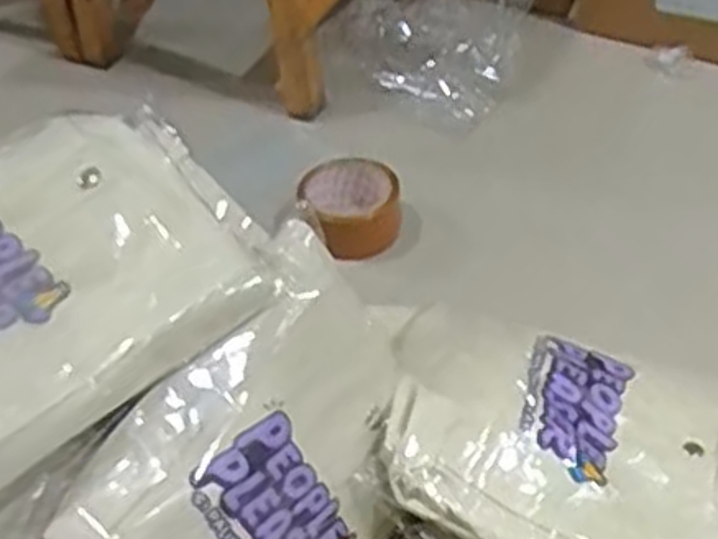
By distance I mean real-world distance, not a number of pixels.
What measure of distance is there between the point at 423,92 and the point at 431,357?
48.1 cm

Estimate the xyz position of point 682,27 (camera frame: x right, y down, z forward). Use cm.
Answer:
(35.6, -26.6, 112.4)

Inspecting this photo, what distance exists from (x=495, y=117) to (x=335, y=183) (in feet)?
0.771

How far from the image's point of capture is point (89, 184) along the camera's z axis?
59.3 cm

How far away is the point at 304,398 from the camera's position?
1.951 feet

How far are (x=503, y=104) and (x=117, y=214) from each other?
2.098ft

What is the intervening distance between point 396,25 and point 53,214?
2.386 feet

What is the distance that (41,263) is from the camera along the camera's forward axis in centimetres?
56.2

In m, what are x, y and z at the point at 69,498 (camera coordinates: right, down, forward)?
(-0.152, 0.121, 0.531)

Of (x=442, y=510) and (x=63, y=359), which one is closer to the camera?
(x=63, y=359)

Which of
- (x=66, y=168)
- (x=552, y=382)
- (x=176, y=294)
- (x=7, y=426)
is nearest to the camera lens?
(x=7, y=426)

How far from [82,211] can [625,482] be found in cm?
39.3

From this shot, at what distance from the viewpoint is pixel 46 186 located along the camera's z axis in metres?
0.593

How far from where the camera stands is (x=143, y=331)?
0.537 meters

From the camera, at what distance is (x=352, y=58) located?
4.159ft

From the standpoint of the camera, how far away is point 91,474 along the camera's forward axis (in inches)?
21.04

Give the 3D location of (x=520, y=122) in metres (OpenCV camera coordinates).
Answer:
(0.177, -0.161, 1.122)

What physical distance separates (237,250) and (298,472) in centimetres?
13.4

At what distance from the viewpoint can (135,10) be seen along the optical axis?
4.133 ft

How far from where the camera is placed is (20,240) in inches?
22.22

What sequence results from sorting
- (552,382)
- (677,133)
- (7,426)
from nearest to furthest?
(7,426)
(552,382)
(677,133)

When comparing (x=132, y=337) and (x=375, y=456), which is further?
(x=375, y=456)
